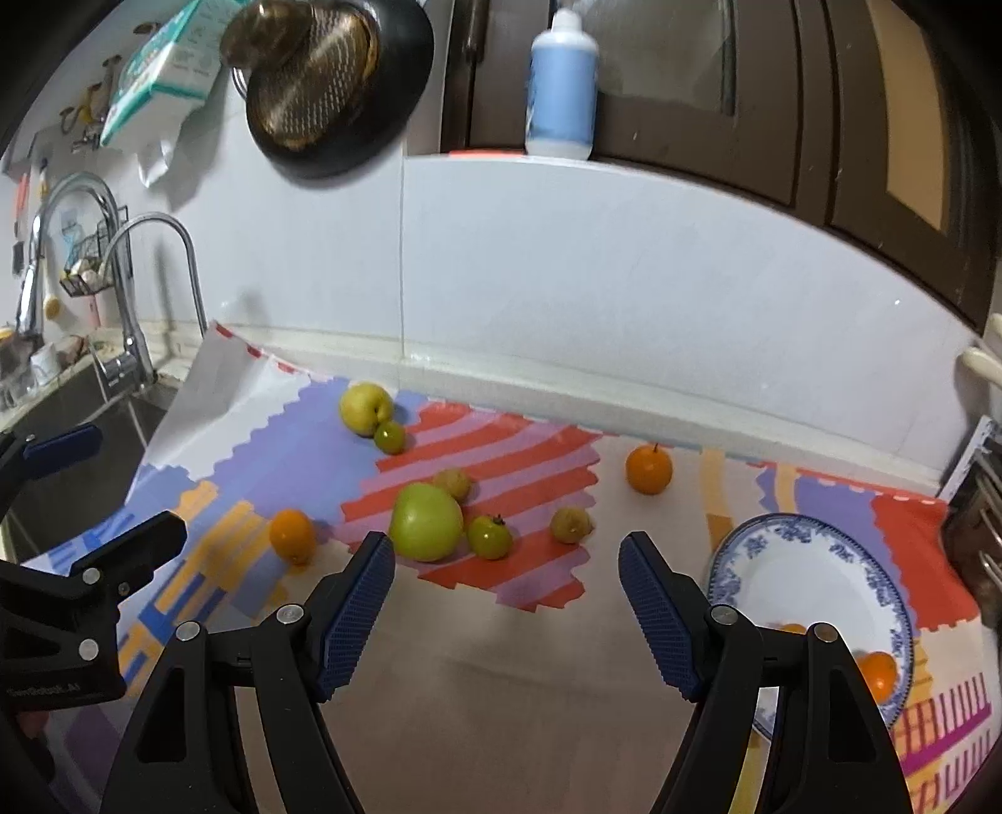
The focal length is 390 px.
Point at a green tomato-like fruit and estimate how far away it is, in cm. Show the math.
Location: (488, 535)
Endpoints: (479, 516), (500, 558)
Apparent span = sqrt((500 - 479)^2 + (558 - 516)^2) = 47 px
True span ≈ 2.9 cm
Depth = focal length * true span / apparent span = 390 * 2.9 / 47 = 24.1 cm
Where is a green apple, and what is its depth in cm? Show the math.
Location: (426, 521)
Endpoints: (416, 560), (437, 487)
Apparent span = sqrt((437 - 416)^2 + (560 - 487)^2) = 76 px
True span ≈ 4.6 cm
Depth = focal length * true span / apparent span = 390 * 4.6 / 76 = 23.6 cm
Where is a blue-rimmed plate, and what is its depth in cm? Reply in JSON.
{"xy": [784, 569], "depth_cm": 22.8}
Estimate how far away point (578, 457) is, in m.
0.337
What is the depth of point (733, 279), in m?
0.262
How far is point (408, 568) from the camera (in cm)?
23.0
